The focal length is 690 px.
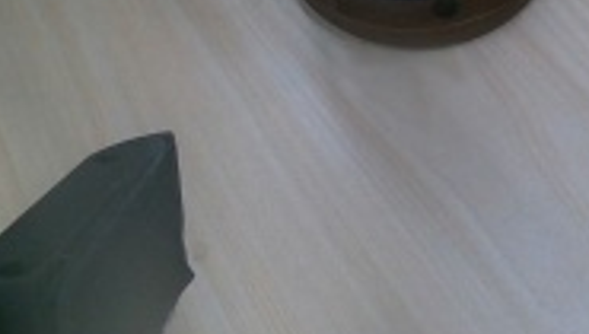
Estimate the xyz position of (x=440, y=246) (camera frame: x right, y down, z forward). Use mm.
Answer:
(47, 25, 219)

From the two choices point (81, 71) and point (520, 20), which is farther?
point (81, 71)

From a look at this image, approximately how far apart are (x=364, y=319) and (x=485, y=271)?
0.132 feet

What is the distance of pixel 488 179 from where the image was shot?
0.225 metres

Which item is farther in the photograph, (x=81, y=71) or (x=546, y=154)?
(x=81, y=71)

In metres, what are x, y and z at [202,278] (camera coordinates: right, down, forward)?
(-0.029, 0.035, 0.230)

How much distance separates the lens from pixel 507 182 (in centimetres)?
22.3

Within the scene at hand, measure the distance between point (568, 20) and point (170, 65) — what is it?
15.2cm

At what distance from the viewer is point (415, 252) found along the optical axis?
219mm

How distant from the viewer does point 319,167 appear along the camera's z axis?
9.44 inches

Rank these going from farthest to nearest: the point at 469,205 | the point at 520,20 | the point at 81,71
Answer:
the point at 81,71 > the point at 520,20 > the point at 469,205

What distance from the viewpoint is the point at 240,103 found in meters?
0.258

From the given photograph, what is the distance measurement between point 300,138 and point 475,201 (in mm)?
65

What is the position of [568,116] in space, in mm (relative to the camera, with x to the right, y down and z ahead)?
(95, -17, 229)

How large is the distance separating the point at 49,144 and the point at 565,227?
18.4 cm

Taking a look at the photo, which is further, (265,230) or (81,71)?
(81,71)

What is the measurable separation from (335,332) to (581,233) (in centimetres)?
8.3

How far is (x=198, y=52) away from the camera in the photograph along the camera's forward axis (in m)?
0.272

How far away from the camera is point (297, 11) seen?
0.272m

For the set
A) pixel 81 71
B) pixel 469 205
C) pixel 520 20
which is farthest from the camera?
pixel 81 71

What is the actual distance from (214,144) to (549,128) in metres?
0.117

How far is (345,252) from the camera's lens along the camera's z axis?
0.224 metres

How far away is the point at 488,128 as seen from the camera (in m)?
0.233
